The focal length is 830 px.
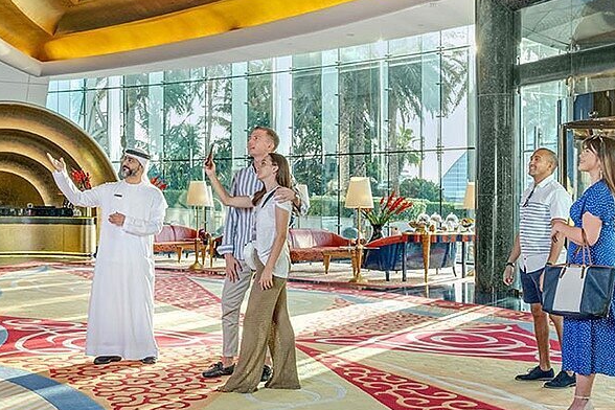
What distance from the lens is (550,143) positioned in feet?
31.9

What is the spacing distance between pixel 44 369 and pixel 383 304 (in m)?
4.61

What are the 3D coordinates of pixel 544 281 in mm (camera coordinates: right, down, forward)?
(1224, 397, 4313)

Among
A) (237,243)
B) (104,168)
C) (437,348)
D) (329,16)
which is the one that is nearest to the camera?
(237,243)

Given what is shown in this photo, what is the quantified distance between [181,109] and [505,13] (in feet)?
40.9

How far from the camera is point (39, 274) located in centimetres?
1302

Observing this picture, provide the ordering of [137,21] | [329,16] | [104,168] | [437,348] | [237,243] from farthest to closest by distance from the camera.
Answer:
[104,168] > [137,21] > [329,16] > [437,348] > [237,243]

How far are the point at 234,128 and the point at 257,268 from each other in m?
16.0

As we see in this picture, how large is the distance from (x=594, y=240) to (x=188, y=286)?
7897mm

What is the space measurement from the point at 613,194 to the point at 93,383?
3.19m

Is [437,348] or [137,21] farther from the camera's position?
[137,21]

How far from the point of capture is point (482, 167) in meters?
10.7

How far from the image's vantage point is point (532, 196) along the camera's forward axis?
17.7 ft

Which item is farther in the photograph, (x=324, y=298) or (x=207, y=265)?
(x=207, y=265)

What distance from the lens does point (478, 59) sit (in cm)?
1081

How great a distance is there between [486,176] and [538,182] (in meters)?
5.32

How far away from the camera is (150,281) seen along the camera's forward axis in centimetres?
605

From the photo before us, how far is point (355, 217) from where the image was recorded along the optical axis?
1885cm

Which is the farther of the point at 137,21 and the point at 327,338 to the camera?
the point at 137,21

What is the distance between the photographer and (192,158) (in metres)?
21.5

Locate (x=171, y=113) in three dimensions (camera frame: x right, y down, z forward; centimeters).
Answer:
(-357, -240, 2175)

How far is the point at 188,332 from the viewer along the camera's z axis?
23.8ft

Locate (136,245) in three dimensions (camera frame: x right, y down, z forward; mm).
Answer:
(-1238, 291, 6028)
